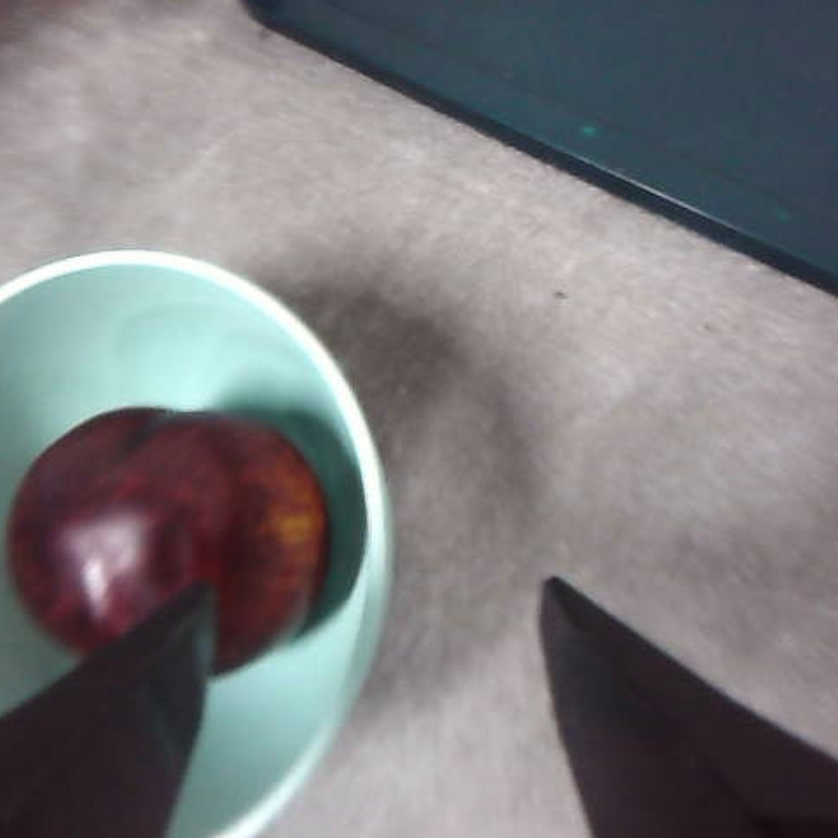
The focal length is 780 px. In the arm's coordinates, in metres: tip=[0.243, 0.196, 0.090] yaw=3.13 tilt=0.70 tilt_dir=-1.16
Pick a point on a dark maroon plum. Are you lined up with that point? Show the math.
Dark maroon plum: pixel (161, 531)
Spot straight below the gripper: (468, 611)
Error right in the image ≈ -0.043 m
Error up in the image ≈ 0.014 m
Image right, in the arm's axes = (cos(yaw), sin(yaw)) = (cos(3.13), sin(3.13)) = (-1.000, 0.012)
Image up, in the arm's axes = (-sin(yaw), cos(yaw)) = (-0.012, -1.000)
Move = error right × image right + error up × image up = -0.043 × (-1.000, 0.012) + 0.014 × (-0.012, -1.000) = (0.043, -0.015) m
Target = tip + move = (0.243, 0.196) + (0.043, -0.015) = (0.286, 0.181) m
Length of the move = √(0.043² + (-0.015)²) = 0.046 m
Lined up (within 0.02 m)? 0.046 ≥ 0.02, so no
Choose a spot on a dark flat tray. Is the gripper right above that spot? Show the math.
Dark flat tray: pixel (673, 123)
Spot straight below the gripper: (468, 611)
Error right in the image ≈ 0.054 m
Error up in the image ≈ 0.114 m
Image right, in the arm's axes = (cos(yaw), sin(yaw)) = (cos(3.13), sin(3.13)) = (-1.000, 0.012)
Image up, in the arm's axes = (-sin(yaw), cos(yaw)) = (-0.012, -1.000)
Move = error right × image right + error up × image up = 0.054 × (-1.000, 0.012) + 0.114 × (-0.012, -1.000) = (-0.055, -0.113) m
Target = tip + move = (0.243, 0.196) + (-0.055, -0.113) = (0.188, 0.083) m
Length of the move = √((-0.055)² + (-0.113)²) = 0.126 m
Lined up (within 0.02 m)? 0.126 ≥ 0.02, so no
